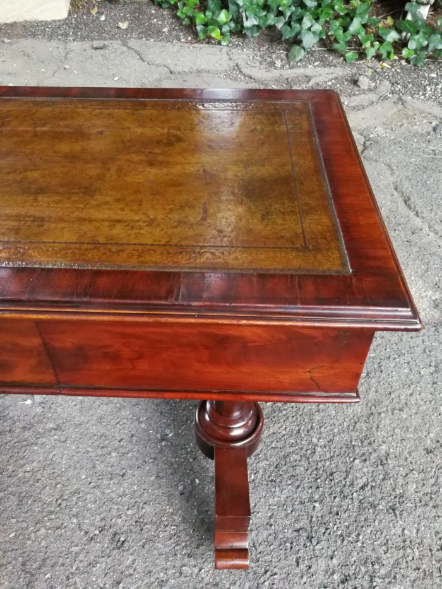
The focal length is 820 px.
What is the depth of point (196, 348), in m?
1.619
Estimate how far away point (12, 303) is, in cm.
155.1
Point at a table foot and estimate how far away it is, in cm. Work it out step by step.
Pixel: (230, 473)
Edge pixels: (228, 402), (233, 567)
Size in pixels = sqrt((233 - 228)^2 + (567 - 402)^2) = 165 px
True size ≈ 40.0 cm
Depth = focal length * true size / size in pixels = 820 * 40.0 / 165 = 198.8 cm
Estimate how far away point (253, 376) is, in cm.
166.9
